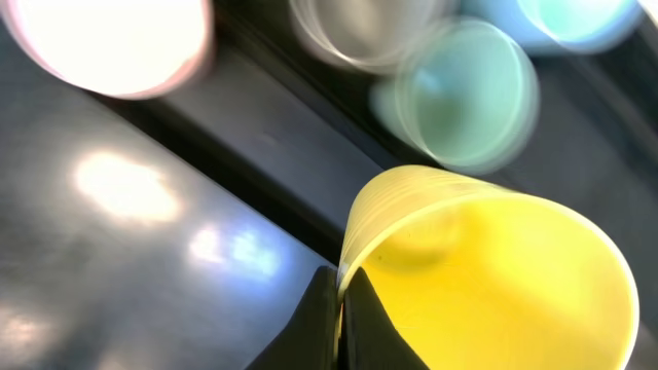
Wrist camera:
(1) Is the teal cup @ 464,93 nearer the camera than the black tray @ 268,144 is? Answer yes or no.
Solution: yes
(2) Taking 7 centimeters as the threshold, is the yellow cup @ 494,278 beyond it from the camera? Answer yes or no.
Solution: yes
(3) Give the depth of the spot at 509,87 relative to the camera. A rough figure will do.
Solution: ~20 centimeters
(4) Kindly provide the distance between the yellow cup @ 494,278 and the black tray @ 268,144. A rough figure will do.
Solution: ~18 centimeters
